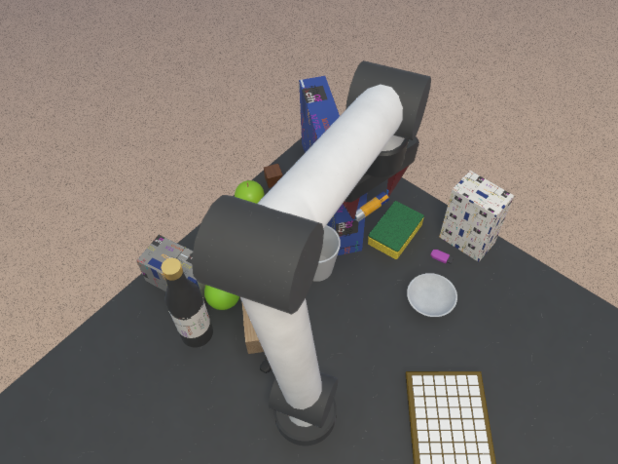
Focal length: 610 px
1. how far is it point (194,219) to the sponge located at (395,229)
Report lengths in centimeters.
126.2 centimetres
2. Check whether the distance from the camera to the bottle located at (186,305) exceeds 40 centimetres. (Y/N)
Y
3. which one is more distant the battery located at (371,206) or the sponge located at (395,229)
The sponge
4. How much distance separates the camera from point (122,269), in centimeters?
218.9 centimetres
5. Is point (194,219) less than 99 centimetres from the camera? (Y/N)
N
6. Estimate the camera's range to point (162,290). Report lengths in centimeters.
117.5 centimetres
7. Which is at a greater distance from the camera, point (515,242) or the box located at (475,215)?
Point (515,242)
